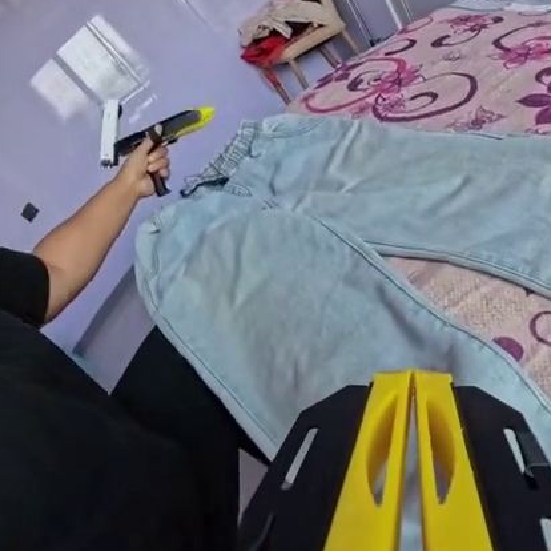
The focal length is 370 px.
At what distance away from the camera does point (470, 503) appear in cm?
5.7

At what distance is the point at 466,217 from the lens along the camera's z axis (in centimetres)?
37.0

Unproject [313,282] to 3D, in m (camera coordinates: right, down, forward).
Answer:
(0.042, 0.008, 0.433)

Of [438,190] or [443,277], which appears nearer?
[443,277]

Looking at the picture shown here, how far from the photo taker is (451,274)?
1.112 feet

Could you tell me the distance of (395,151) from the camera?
1.701 feet

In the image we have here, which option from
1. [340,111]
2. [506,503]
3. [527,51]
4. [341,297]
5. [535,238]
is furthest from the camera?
[340,111]

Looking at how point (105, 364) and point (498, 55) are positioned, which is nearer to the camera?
point (498, 55)

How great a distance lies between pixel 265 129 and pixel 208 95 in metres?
1.833

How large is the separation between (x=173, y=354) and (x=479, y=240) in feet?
1.350

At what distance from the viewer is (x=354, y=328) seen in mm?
363

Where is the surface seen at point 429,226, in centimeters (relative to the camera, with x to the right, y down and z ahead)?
(16.2, -5.8, 39.1)

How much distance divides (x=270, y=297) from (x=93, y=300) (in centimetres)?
239.4

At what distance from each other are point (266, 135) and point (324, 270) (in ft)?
1.399

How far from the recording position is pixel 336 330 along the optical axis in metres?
0.376

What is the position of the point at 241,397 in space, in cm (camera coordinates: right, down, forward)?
(-4.2, 13.1, 41.1)

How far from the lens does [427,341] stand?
0.984 ft

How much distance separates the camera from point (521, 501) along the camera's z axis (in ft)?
0.177

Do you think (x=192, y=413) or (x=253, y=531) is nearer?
(x=253, y=531)

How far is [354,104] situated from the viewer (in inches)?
29.17

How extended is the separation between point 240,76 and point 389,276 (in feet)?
7.765

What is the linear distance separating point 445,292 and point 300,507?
1.002 feet

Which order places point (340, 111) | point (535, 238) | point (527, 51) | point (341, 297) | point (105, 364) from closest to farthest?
point (535, 238)
point (341, 297)
point (527, 51)
point (340, 111)
point (105, 364)
